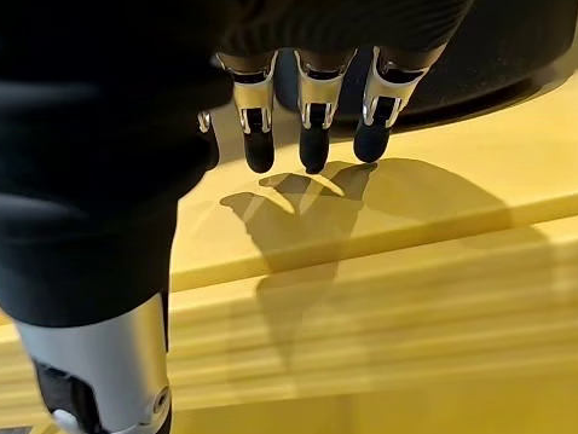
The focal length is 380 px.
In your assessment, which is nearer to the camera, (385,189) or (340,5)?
(340,5)

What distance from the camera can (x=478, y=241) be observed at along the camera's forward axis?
106 mm

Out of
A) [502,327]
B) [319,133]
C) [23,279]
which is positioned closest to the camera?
[23,279]

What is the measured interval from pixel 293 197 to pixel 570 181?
9.1 centimetres

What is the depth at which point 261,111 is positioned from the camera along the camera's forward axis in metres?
0.15

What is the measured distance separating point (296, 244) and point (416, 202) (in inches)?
1.63

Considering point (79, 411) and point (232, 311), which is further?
point (232, 311)

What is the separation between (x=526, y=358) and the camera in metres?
0.11

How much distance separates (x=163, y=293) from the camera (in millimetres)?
76

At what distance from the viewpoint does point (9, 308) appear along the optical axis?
0.06 metres

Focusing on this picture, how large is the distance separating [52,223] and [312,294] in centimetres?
7.5

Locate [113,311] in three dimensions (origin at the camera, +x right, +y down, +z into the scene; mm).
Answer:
(-31, 17, 67)

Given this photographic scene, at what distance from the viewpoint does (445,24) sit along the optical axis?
0.09 metres

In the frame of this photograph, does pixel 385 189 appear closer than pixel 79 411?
No

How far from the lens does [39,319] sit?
64 millimetres

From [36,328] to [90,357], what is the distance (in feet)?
0.04

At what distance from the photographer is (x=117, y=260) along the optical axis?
0.06 metres

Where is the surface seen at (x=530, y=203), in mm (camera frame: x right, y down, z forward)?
(67, -4, 108)

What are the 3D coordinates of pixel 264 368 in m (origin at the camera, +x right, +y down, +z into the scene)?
(-0.008, 0.049, 0.123)

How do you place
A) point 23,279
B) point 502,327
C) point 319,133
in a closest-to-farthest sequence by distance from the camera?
point 23,279 < point 502,327 < point 319,133

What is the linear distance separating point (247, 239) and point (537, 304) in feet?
0.29

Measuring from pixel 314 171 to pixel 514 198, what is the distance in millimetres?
82

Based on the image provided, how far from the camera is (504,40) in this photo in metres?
0.18
